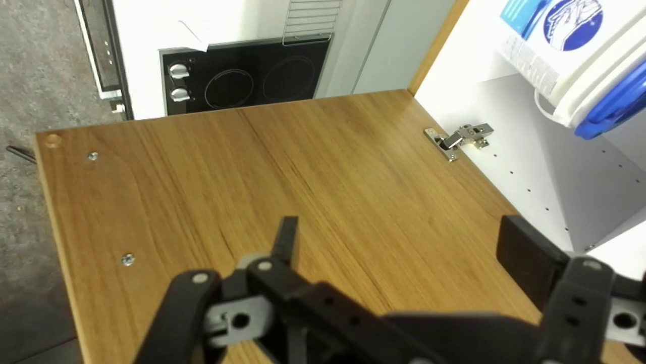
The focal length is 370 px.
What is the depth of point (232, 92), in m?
1.140
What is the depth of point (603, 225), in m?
0.513
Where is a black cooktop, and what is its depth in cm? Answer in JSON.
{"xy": [242, 76], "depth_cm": 111.0}
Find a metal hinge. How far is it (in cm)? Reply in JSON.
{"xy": [446, 141], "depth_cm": 50.6}
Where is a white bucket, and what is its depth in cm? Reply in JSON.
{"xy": [565, 56], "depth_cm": 41.4}
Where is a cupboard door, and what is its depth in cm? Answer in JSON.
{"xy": [303, 172], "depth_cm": 38.5}
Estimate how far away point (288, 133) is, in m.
0.417
